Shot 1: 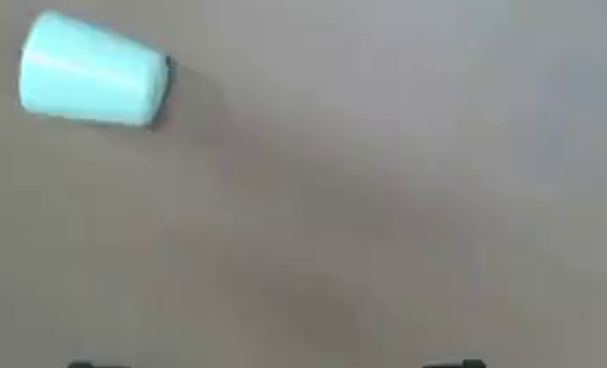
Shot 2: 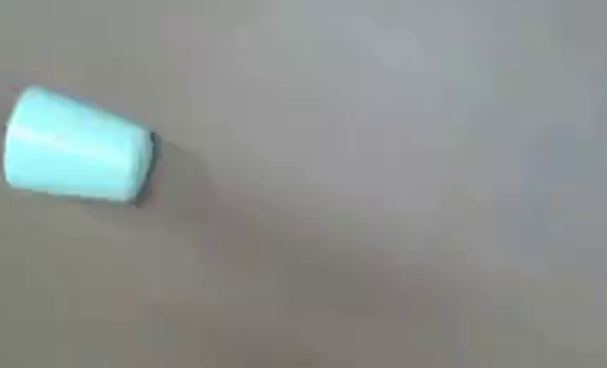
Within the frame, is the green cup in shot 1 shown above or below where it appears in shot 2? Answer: above
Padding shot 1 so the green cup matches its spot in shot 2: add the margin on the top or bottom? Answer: top
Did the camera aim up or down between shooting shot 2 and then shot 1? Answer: down
